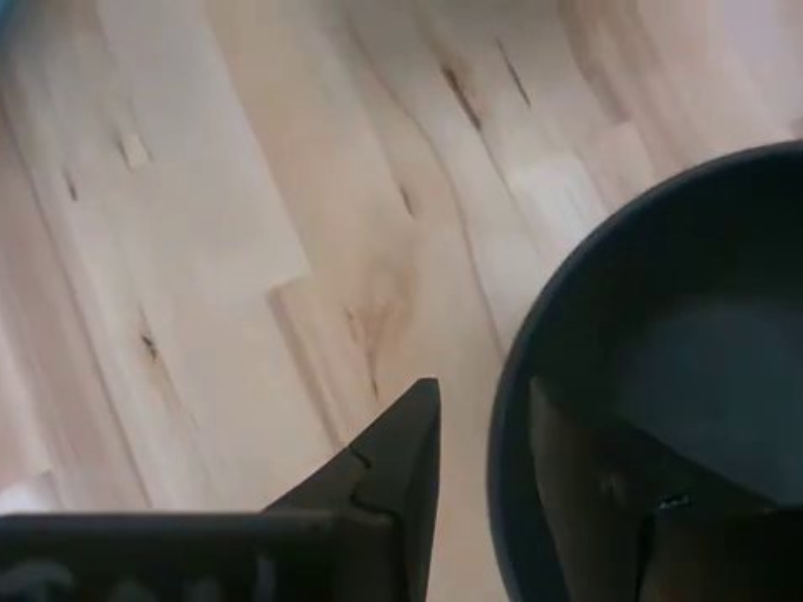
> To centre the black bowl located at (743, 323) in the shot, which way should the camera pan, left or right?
right
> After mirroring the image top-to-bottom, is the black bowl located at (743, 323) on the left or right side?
right
